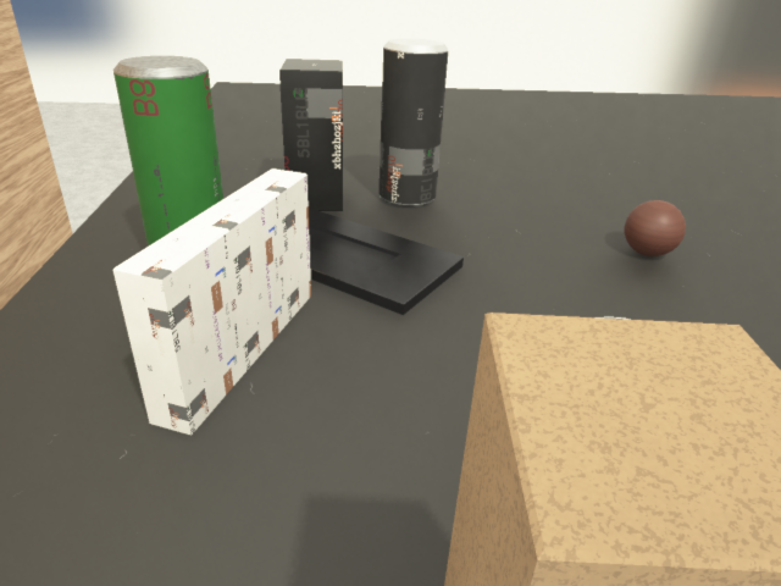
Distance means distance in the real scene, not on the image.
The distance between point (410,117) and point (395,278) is 16.0cm.
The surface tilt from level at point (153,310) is 90 degrees.
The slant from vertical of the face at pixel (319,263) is 89 degrees.
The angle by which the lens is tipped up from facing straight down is 59 degrees.
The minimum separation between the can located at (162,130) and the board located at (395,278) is 0.6cm.
